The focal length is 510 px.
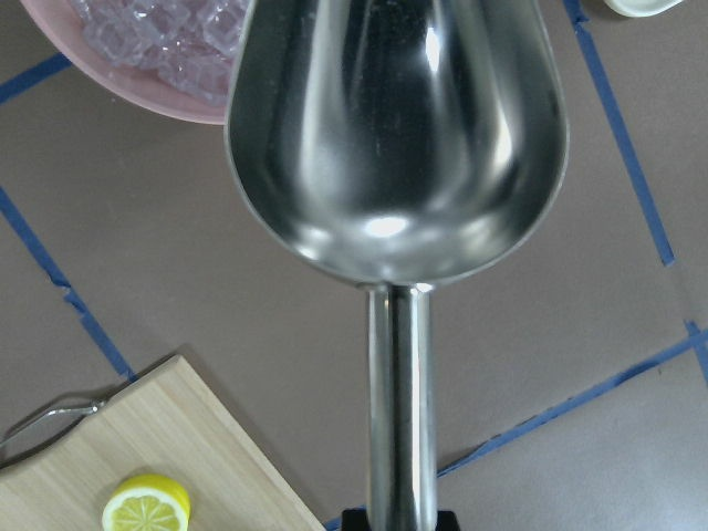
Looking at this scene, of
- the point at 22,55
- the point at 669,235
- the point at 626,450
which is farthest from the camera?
the point at 626,450

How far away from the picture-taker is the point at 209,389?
0.379 m

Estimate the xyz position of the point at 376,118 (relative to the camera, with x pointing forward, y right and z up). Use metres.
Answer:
(0.132, 0.005, 0.037)

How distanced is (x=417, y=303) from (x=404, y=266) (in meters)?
0.015

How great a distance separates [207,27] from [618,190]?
30.1 centimetres

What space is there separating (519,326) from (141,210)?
288 mm

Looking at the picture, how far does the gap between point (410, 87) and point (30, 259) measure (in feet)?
1.057

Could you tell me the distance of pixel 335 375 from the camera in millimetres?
389

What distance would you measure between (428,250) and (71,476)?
364 mm

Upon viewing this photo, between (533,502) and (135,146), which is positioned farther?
(533,502)

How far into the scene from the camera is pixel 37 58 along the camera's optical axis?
0.320 meters

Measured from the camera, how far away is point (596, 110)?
361 millimetres

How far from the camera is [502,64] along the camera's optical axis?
0.451 ft

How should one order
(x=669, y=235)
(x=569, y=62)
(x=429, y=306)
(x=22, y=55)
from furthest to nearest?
(x=669, y=235)
(x=569, y=62)
(x=22, y=55)
(x=429, y=306)

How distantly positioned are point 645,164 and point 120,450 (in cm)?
43.6

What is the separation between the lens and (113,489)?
1.231 ft

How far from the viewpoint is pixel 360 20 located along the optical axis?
13.2 cm

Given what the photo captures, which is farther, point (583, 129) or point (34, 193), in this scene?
point (583, 129)

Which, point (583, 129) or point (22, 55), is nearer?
point (22, 55)

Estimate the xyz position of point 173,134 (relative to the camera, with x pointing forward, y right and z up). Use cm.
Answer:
(33.8, -12.0, 8.6)

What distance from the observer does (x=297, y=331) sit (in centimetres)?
37.8

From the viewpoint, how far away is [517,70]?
13.9 centimetres

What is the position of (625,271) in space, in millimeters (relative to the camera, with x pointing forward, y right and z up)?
(392, 207, -6)
